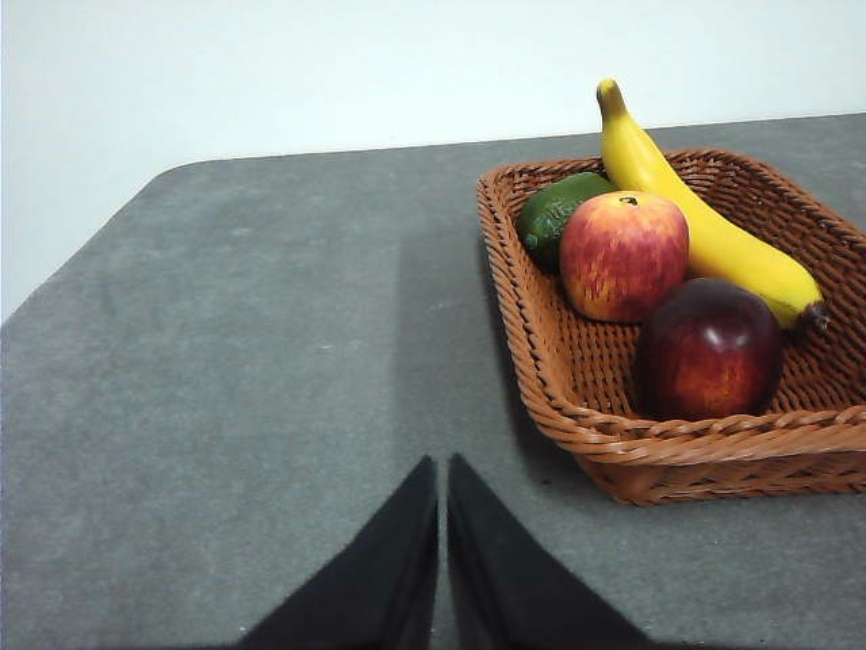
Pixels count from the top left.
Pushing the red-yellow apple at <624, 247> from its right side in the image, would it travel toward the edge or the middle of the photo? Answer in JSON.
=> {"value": "the middle"}
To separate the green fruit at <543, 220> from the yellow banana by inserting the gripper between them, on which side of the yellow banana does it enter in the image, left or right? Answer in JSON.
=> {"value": "left"}
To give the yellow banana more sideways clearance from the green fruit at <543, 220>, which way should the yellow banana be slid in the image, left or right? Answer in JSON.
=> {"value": "right"}
